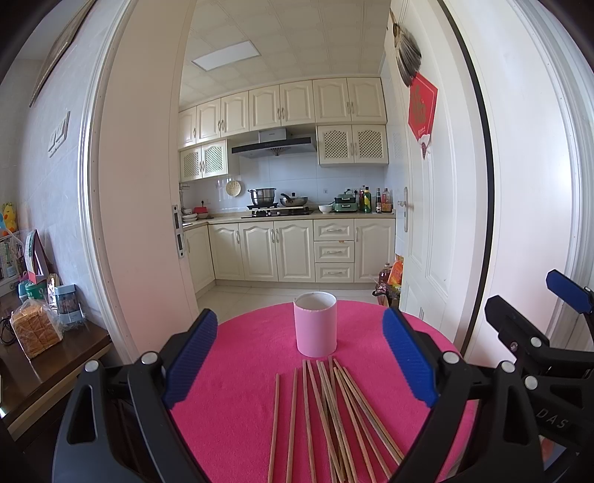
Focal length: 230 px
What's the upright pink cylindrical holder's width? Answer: 3.1 in
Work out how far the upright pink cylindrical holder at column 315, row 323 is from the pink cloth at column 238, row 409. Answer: 7.9 in
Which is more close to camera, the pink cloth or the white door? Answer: the pink cloth
